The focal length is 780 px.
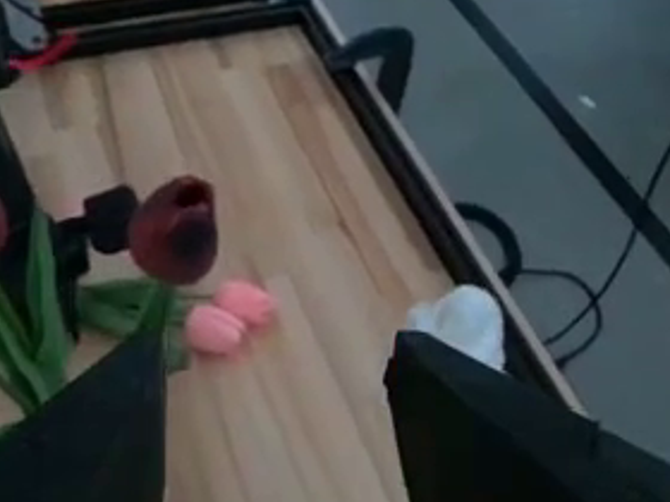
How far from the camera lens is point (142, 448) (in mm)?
84

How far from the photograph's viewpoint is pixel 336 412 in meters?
0.58

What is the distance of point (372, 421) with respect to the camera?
58.2 cm

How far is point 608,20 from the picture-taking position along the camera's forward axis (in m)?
2.44

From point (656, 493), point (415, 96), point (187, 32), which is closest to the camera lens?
point (656, 493)

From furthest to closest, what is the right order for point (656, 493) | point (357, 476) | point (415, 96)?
point (415, 96)
point (357, 476)
point (656, 493)

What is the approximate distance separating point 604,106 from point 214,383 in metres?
1.86

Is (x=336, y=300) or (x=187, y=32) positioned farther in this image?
(x=187, y=32)

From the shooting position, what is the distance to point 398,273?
671 millimetres

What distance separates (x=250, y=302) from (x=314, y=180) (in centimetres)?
16.7

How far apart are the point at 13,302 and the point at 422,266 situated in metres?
0.42

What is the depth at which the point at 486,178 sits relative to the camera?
1955 millimetres

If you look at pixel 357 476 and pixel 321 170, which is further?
pixel 321 170

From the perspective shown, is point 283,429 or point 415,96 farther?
point 415,96

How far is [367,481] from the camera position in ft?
1.81

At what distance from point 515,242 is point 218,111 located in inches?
46.99

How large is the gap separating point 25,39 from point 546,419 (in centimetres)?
77.8

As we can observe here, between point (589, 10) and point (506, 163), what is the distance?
76.3 cm

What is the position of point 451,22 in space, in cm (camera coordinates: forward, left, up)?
(233.1, -32.8, 66.9)

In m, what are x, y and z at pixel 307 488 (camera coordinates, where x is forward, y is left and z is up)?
(0.543, 0.021, -0.164)

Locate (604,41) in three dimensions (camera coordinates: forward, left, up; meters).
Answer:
(2.370, -0.762, 0.607)

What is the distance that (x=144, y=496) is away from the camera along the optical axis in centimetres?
8.8

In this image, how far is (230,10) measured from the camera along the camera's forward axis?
83.9cm
